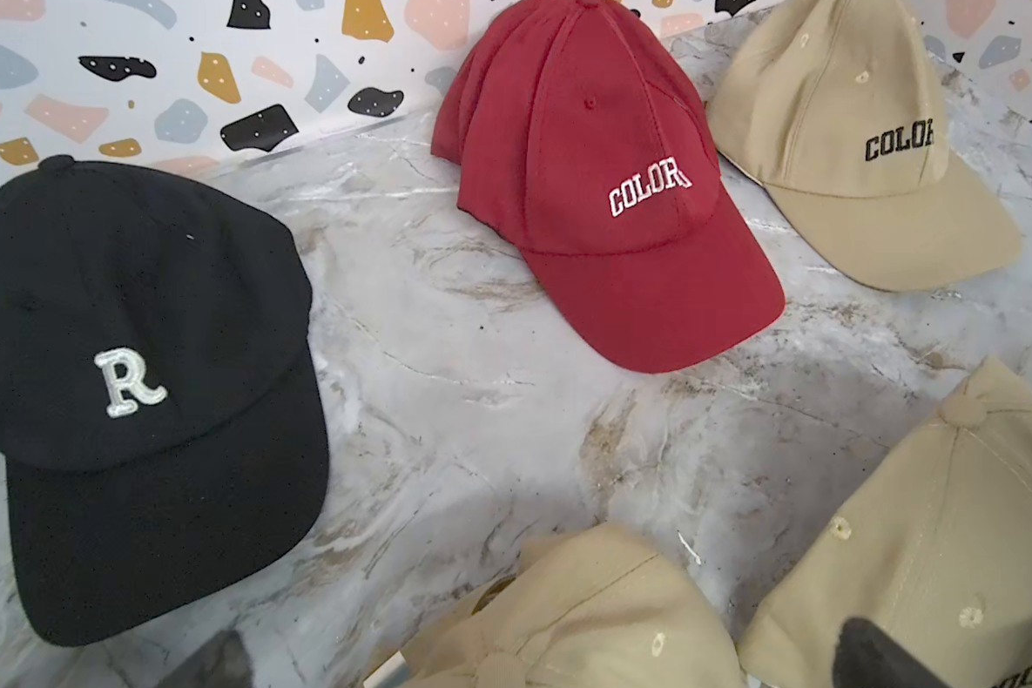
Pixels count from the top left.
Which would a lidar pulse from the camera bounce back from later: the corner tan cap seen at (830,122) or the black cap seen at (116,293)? the corner tan cap
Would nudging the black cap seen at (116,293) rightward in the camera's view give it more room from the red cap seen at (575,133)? no
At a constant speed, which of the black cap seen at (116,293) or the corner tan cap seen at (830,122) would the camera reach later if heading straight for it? the corner tan cap
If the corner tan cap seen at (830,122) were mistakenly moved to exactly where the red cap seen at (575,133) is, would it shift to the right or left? left
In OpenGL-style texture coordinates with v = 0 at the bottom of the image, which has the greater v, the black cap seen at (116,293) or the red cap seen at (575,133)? the red cap
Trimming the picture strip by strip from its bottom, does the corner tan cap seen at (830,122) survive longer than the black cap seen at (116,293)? yes
